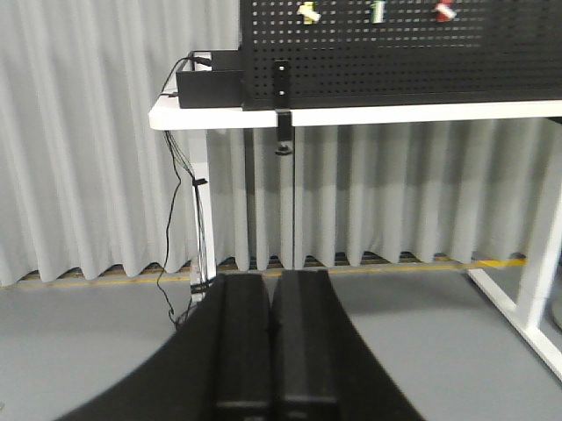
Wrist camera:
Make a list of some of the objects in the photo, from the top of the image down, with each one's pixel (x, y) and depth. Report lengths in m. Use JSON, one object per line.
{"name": "red object", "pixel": [442, 17], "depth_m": 0.802}
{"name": "black pegboard", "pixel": [493, 50], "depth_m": 0.845}
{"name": "black clamp", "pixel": [281, 68], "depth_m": 0.817}
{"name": "black box", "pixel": [220, 86], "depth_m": 0.855}

